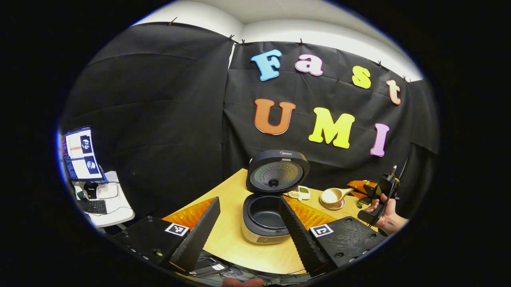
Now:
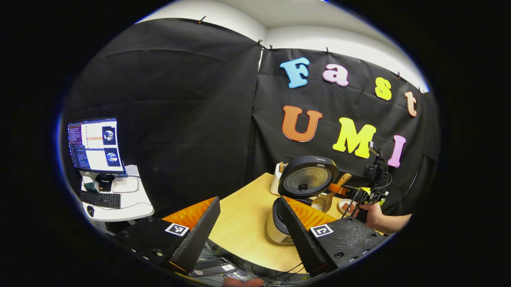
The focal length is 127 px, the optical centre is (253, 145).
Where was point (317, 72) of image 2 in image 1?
[290, 63]
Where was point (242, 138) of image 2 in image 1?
[215, 135]
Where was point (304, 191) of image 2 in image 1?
[275, 188]
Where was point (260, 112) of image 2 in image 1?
[232, 107]
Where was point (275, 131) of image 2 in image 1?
[248, 126]
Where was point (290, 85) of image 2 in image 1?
[262, 78]
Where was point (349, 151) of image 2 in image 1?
[327, 142]
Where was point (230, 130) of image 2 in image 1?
[202, 128]
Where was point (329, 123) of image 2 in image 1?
[303, 114]
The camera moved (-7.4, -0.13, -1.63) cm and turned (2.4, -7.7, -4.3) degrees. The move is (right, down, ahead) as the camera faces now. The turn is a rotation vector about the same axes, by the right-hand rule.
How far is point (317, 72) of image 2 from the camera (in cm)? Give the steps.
Same point in image 1: (290, 63)
Lens distortion: too large to triangulate
Estimated depth ≈ 76.5 cm
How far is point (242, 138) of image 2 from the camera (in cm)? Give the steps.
Same point in image 1: (215, 135)
Lens distortion: small
Corrected for the turn = (215, 135) rotated by (-2.4, 7.7, 4.3) degrees = (234, 138)
Parallax in x = 234 - 242 = -8 px, too small to triangulate
Estimated depth ≈ 105.8 cm
